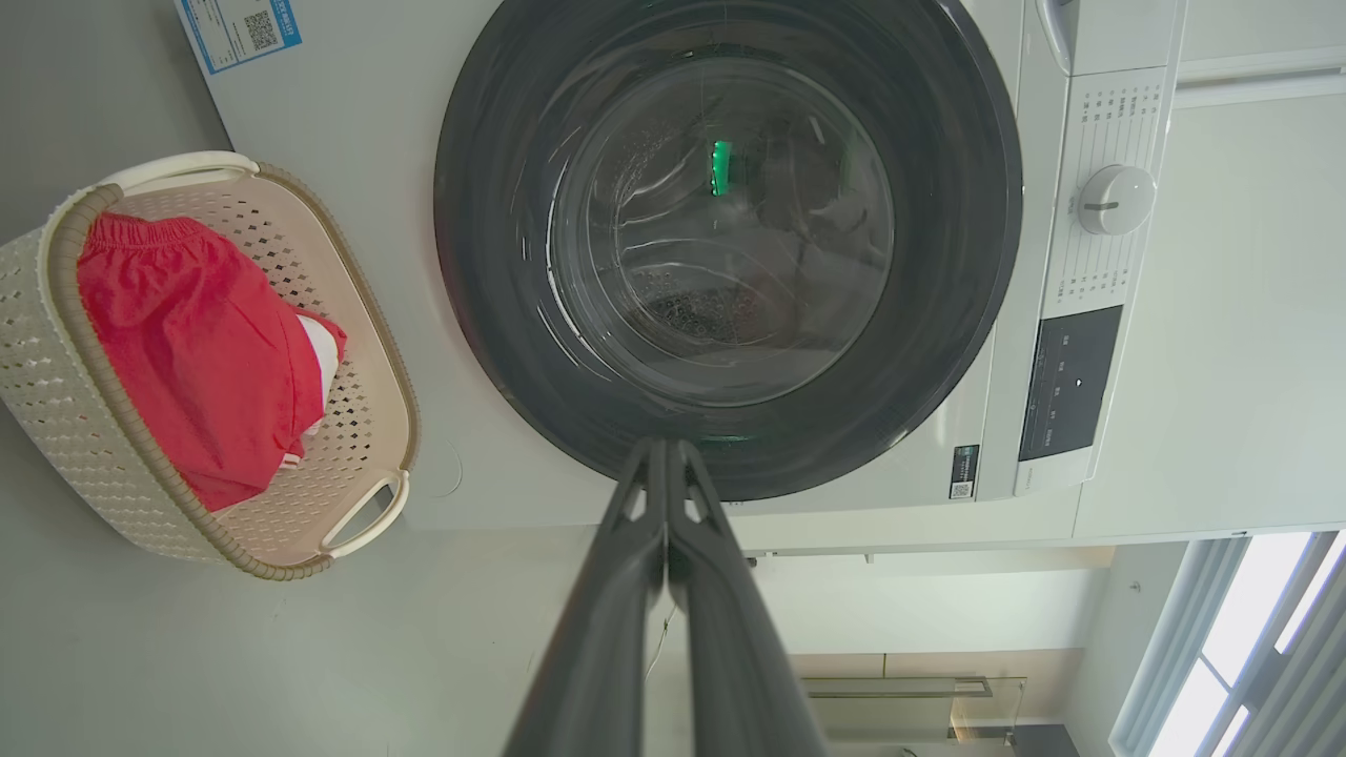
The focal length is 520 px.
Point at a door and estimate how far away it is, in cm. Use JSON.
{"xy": [727, 243], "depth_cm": 48.6}
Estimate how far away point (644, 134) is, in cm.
44.2
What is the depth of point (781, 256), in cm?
47.9
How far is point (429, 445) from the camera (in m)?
0.55
